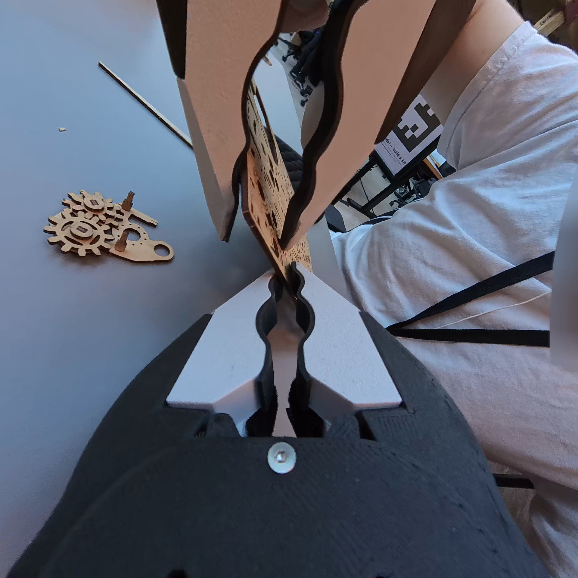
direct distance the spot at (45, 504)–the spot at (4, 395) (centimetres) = 4.6
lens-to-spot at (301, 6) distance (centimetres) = 10.5
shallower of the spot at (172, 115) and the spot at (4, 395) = spot at (4, 395)
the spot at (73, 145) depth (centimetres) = 16.6
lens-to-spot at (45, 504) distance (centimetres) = 9.4
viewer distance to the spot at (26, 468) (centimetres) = 9.5
